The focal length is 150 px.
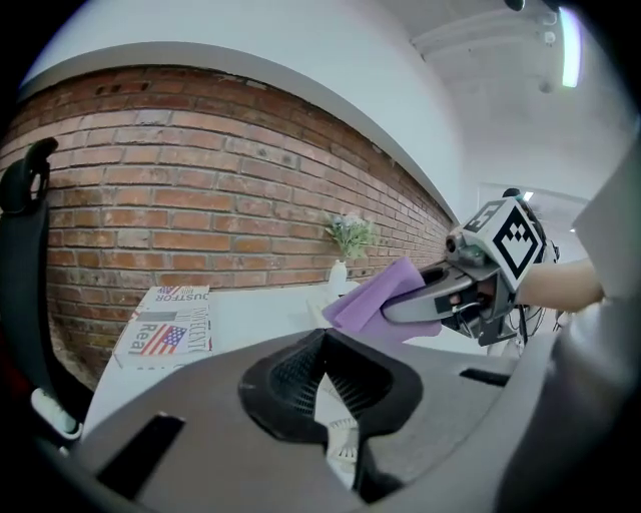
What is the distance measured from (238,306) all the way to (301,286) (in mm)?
270

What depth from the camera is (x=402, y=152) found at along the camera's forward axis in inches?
24.18

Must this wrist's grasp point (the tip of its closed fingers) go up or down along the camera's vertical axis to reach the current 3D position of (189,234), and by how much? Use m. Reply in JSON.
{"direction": "up", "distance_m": 0.113}

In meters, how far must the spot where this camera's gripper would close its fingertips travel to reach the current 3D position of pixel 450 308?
0.123

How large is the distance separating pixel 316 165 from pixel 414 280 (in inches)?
20.92

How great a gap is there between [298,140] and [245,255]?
1.442 ft

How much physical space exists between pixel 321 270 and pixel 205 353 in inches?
19.79

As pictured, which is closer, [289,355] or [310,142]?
[289,355]

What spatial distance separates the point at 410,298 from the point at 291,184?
0.490 meters

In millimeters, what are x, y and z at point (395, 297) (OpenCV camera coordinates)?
(85, 48, 163)

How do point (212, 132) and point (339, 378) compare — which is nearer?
point (339, 378)

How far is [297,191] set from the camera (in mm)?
505

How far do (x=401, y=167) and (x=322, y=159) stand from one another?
2.042 ft

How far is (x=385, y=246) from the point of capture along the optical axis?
0.884 m

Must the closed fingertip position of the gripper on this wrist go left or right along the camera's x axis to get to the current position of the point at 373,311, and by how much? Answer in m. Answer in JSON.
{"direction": "right", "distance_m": 0.047}

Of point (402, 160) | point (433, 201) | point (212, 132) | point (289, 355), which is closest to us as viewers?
point (289, 355)

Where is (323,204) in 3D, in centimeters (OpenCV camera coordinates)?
(0.4, -20.0, 57.5)

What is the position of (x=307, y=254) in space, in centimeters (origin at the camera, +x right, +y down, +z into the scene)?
(-5.5, -0.3, 58.8)

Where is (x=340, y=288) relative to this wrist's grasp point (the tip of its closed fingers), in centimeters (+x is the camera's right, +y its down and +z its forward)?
(5.9, 6.8, 44.7)

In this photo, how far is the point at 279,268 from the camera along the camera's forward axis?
1.747 ft

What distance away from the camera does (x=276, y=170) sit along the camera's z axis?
44.7 centimetres

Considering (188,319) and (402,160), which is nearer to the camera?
(188,319)

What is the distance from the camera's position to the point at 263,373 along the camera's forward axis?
0.175ft

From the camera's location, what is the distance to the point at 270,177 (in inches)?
17.40

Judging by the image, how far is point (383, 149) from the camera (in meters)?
0.634

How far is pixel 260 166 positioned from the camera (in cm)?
41.5

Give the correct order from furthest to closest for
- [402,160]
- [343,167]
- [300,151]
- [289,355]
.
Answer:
[402,160]
[343,167]
[300,151]
[289,355]
